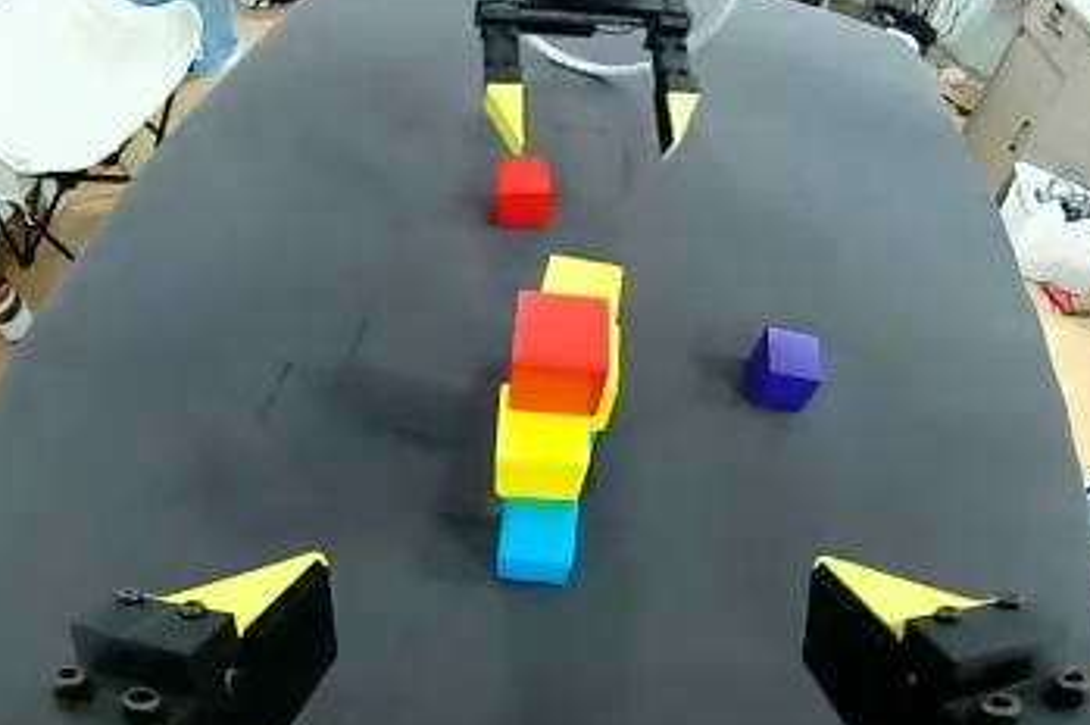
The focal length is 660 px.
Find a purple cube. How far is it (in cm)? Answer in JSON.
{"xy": [782, 373], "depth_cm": 32.3}
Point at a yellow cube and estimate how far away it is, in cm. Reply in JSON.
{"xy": [541, 445], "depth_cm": 21.6}
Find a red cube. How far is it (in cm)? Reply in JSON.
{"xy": [560, 342], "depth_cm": 20.9}
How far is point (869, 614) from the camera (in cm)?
8.4
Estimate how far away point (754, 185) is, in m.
0.460
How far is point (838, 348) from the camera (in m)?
0.376
